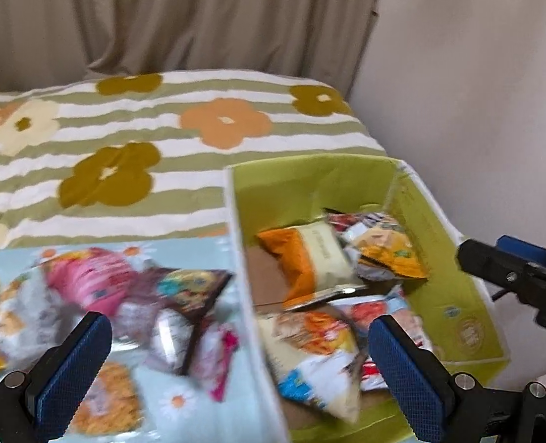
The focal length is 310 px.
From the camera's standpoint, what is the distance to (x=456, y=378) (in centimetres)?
6.8

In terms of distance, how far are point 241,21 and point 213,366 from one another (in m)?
1.294

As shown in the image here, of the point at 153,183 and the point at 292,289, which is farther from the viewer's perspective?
the point at 153,183

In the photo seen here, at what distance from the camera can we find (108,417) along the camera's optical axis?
0.730 feet

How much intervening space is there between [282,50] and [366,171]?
1.137 meters

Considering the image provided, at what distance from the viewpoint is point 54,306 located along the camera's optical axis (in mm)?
249

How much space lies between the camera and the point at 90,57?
1047 millimetres

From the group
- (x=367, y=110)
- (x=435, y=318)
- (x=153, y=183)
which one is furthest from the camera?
(x=367, y=110)

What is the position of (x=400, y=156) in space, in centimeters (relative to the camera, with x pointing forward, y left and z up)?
(109.9, -49.9, 25.3)

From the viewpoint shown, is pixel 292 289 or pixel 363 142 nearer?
pixel 292 289

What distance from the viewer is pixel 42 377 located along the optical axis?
5.7 cm

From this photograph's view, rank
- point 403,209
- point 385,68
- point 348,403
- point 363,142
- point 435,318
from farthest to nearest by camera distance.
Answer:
1. point 385,68
2. point 363,142
3. point 403,209
4. point 435,318
5. point 348,403

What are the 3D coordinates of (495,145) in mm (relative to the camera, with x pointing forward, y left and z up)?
(677, -636, 215)

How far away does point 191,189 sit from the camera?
71.8 cm

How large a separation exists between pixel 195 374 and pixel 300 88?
1.139m

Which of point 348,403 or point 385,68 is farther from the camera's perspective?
point 385,68

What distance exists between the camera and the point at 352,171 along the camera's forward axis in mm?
397

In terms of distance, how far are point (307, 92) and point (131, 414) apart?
117.2 centimetres

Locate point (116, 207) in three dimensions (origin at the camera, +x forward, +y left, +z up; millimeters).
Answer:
(641, 359, 35)

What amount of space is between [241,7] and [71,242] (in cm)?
111.2

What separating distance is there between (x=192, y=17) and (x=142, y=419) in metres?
1.367

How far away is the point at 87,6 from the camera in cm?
85.0

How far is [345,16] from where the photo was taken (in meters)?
1.104
